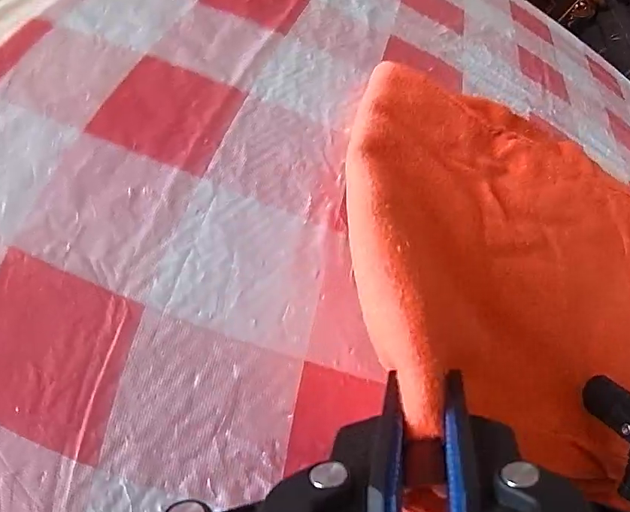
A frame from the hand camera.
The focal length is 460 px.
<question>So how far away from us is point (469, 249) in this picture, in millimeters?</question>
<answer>189</answer>
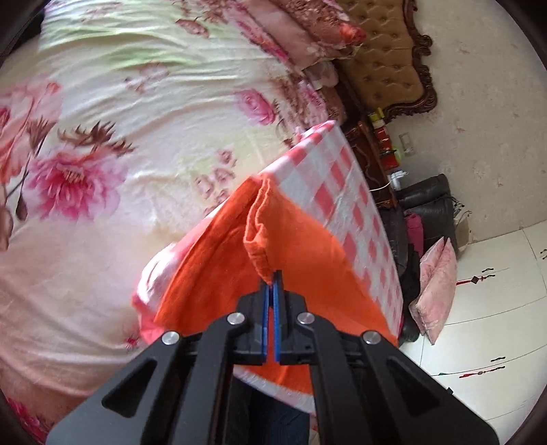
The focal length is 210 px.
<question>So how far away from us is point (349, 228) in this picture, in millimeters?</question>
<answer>419</answer>
